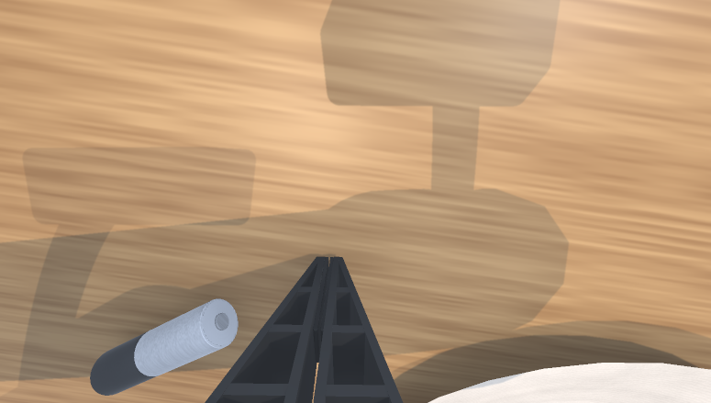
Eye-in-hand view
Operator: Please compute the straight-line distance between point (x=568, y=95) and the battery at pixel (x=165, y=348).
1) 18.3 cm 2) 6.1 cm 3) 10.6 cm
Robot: 1
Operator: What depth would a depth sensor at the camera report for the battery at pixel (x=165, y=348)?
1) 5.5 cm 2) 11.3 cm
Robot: 2
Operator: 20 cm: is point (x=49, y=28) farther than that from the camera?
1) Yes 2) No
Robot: 2
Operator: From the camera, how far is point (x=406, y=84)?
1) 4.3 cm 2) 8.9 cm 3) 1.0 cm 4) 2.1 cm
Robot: 2
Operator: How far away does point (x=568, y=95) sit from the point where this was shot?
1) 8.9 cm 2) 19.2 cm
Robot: 1
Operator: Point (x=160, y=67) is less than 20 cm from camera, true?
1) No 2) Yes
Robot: 2
